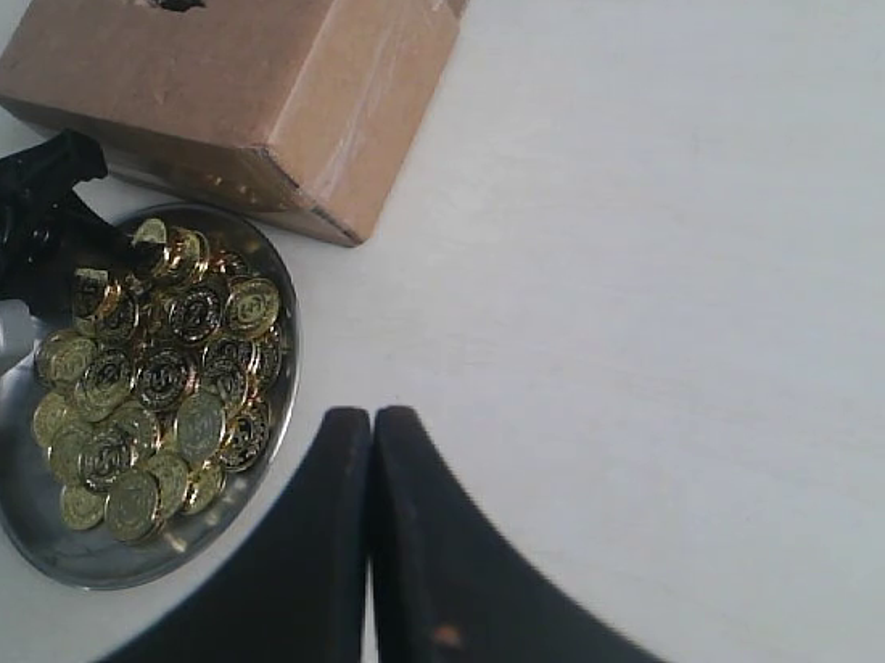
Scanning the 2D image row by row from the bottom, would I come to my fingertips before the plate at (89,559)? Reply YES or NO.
NO
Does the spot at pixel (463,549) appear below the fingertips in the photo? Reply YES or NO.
YES
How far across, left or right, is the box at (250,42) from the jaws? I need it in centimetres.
4.9 left
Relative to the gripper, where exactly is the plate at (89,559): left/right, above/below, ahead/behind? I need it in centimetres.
13.8 left; 21.8 down; 22.5 forward
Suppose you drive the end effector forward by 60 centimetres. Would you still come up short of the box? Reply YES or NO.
NO
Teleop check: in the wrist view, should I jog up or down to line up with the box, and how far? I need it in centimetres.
3.4 up
